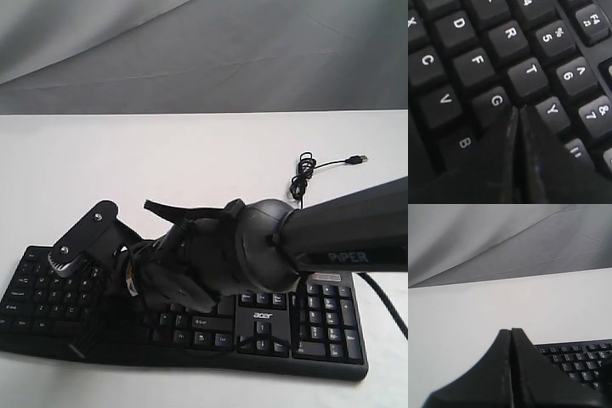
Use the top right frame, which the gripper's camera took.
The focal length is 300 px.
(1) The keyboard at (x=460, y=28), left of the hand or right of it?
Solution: Going by the photo, left.
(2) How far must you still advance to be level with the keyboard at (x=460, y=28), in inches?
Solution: Roughly 1.1 inches.
